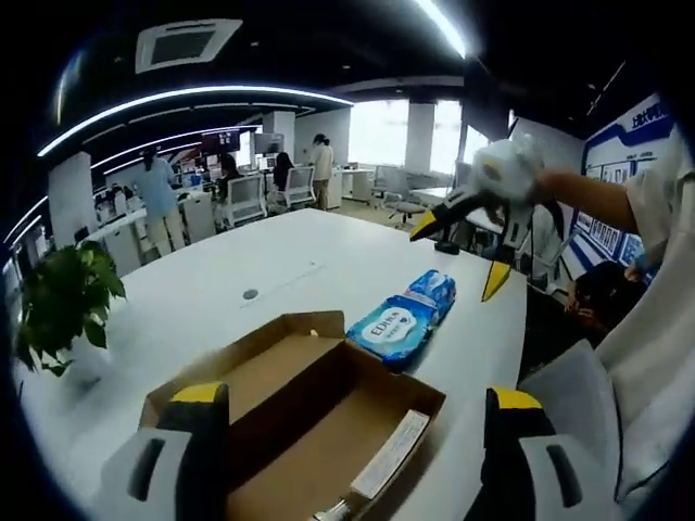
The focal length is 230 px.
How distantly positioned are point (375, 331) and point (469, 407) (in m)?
0.207

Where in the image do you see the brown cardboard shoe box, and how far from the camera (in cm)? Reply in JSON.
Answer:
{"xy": [310, 418], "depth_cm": 27.4}

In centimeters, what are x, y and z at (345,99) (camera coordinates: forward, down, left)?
(396.7, -419.8, 28.6)

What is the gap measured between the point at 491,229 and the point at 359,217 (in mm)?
3078

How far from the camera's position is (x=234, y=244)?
790mm

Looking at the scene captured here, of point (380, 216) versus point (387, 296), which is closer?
point (387, 296)

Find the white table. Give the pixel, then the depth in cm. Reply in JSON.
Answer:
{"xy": [272, 261], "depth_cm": 68.3}

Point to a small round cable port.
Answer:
[251, 293]

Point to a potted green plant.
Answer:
(65, 299)

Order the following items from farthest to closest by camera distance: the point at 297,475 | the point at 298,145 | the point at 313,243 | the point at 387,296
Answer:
the point at 298,145 → the point at 313,243 → the point at 387,296 → the point at 297,475

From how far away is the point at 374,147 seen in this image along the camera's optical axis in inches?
172.26

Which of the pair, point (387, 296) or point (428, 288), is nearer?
point (428, 288)

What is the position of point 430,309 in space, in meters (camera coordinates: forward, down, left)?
(0.429, 0.052, -0.140)

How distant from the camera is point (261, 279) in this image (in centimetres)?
58.8

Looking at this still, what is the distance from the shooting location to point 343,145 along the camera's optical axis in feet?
15.540

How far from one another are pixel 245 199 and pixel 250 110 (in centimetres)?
401.3

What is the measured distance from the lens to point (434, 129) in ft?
11.713

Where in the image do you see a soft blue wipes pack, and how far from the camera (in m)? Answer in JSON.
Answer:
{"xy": [393, 326], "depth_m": 0.392}

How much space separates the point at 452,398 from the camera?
310 mm

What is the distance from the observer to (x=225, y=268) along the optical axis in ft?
2.075

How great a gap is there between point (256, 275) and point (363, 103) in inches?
210.42

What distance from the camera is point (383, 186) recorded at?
4.153 metres
